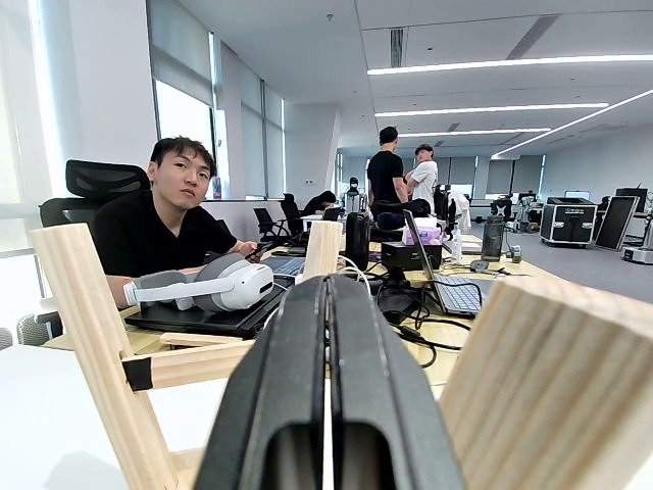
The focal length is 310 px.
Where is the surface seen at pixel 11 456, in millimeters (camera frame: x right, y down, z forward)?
(-313, 192, 298)

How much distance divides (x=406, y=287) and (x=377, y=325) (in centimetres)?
76.2

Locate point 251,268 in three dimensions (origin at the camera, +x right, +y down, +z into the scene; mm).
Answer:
(-153, 11, 638)

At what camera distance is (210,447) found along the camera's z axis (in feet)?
0.17

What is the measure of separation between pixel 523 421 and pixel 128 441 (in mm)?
209

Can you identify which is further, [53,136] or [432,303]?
[53,136]

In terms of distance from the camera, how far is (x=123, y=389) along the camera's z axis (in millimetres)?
178

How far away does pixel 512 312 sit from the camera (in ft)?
0.23

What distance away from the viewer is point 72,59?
1245 millimetres

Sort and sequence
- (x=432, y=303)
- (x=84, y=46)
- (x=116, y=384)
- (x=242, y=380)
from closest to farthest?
(x=242, y=380) → (x=116, y=384) → (x=432, y=303) → (x=84, y=46)

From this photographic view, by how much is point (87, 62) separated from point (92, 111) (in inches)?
7.73

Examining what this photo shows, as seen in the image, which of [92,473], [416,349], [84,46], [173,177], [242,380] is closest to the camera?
[242,380]

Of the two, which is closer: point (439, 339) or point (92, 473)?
point (92, 473)

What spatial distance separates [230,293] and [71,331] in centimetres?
43.2

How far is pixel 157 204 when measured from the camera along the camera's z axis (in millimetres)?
1035

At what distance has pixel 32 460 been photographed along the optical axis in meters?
0.29

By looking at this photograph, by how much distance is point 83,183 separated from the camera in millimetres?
1255

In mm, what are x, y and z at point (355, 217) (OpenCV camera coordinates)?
(108, -166, 1124)

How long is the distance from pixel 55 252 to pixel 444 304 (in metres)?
0.69

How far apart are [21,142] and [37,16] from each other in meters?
0.52

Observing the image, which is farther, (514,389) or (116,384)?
(116,384)

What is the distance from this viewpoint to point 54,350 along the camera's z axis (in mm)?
511

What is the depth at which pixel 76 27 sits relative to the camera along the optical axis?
48.53 inches
